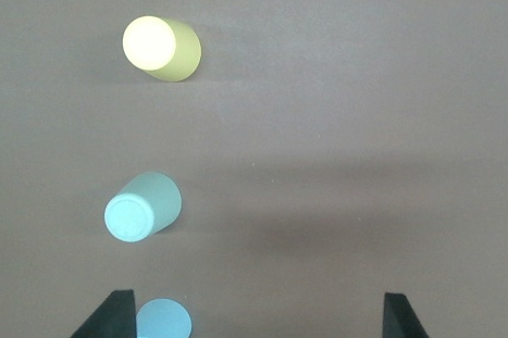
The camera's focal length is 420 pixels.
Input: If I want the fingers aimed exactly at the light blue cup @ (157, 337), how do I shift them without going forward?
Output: Left 15 cm; down 20 cm.
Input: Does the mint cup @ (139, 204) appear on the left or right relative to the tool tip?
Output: Left.
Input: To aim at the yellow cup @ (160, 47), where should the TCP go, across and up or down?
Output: Left 13 cm; up 13 cm.
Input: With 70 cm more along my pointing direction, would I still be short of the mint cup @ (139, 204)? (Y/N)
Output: N.
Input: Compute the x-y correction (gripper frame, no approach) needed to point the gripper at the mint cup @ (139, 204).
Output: Left 16 cm; down 4 cm.
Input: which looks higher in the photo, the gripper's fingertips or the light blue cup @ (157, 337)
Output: The gripper's fingertips.
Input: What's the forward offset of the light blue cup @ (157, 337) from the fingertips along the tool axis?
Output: About 32 cm.
